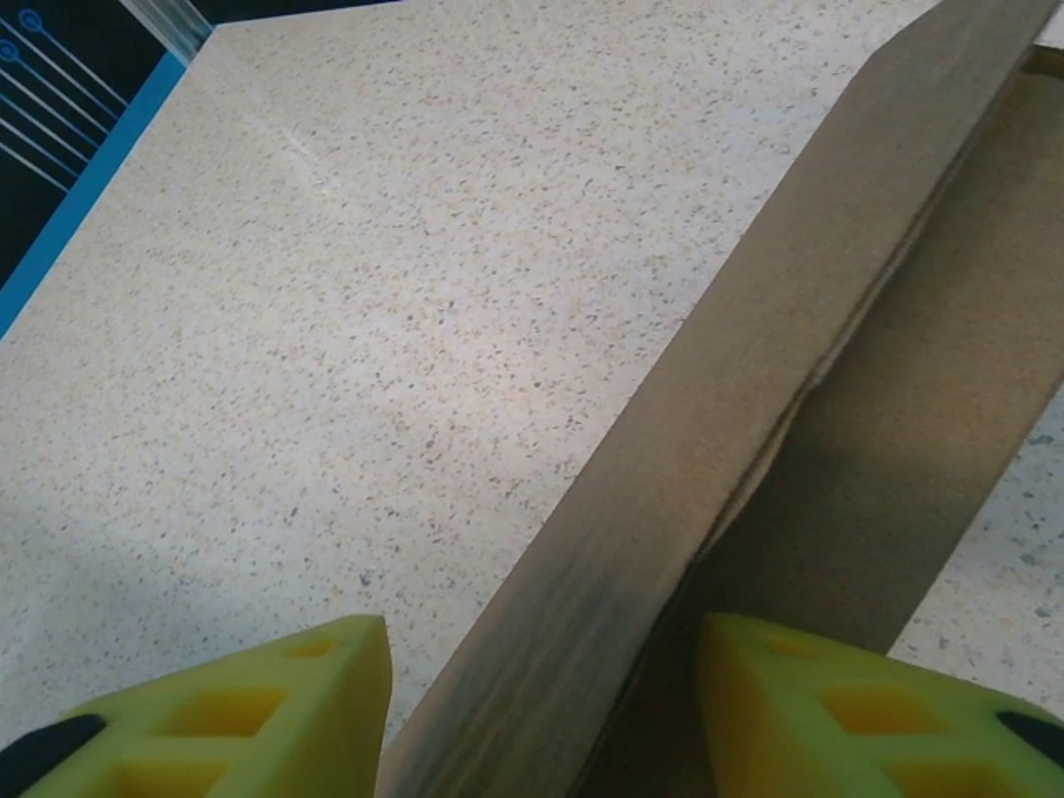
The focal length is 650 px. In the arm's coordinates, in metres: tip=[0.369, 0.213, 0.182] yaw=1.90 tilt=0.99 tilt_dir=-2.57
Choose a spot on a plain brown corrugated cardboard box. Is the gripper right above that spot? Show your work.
Plain brown corrugated cardboard box: at (815, 441)
Where the gripper would land: (711, 706)
Error right in the picture ≈ 0.042 m
Error up in the picture ≈ 0.027 m
Picture right, in the arm's axes = (cos(yaw), sin(yaw)) = (cos(1.90), sin(1.90)) = (-0.323, 0.946)
Picture up, in the arm's axes = (-sin(yaw), cos(yaw)) = (-0.946, -0.323)
Move = error right × picture right + error up × picture up = 0.042 × (-0.323, 0.946) + 0.027 × (-0.946, -0.323) = (-0.039, 0.031) m
Goal = tip + move = (0.369, 0.213) + (-0.039, 0.031) = (0.330, 0.244) m
Length of the move = √((-0.039)² + 0.031²) = 0.050 m
Lined up (within 0.02 m)? 0.050 ≥ 0.02, so no
